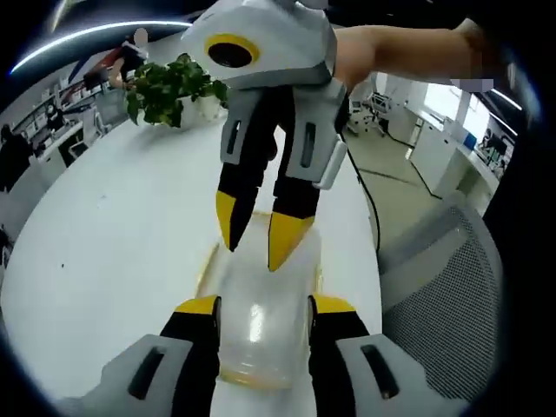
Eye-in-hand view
[request] Point to a potted green plant.
[reply] (170, 86)
[request] Which of point (149, 136) and point (291, 155) is at the greater distance from the camera?
[reply] point (149, 136)
